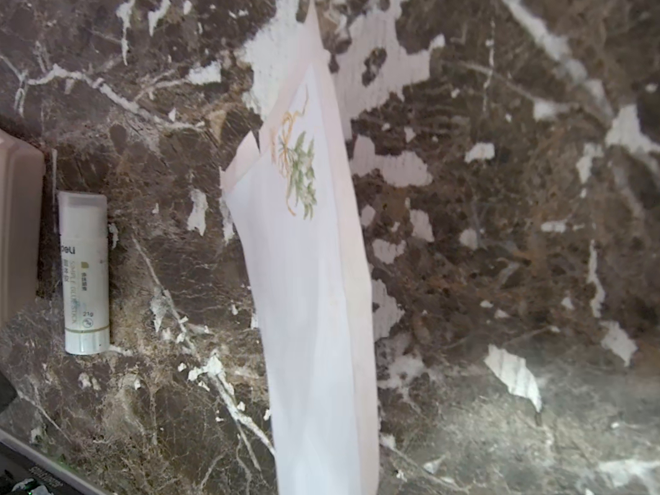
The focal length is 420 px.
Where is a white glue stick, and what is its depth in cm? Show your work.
Location: (84, 208)
Edges: (82, 193), (86, 354)
Apparent span = sqrt((86 - 82)**2 + (354 - 193)**2) = 161 px
Actual span ~ 9.7 cm
Distance = focal length * actual span / apparent span = 420 * 9.7 / 161 = 25.3 cm
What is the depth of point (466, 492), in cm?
18.1
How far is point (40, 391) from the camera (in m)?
0.351
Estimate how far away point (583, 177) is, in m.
0.145
